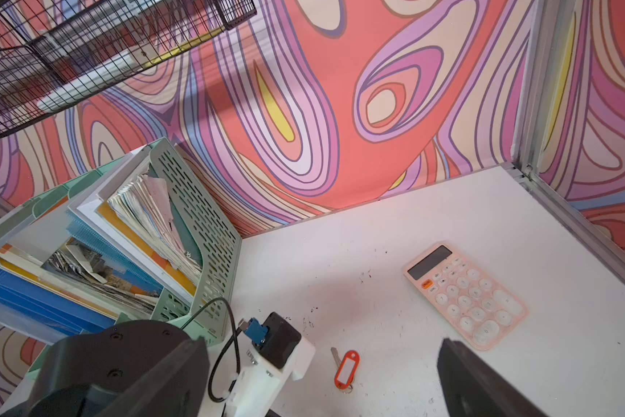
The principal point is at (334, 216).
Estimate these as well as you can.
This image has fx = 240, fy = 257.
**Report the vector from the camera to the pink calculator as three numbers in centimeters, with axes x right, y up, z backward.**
(20.7, -11.6, -32.3)

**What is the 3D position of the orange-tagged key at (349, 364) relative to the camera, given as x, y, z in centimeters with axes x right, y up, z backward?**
(3.2, -19.2, -34.0)

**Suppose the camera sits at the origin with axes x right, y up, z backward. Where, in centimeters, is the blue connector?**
(-6.3, -9.8, -22.3)

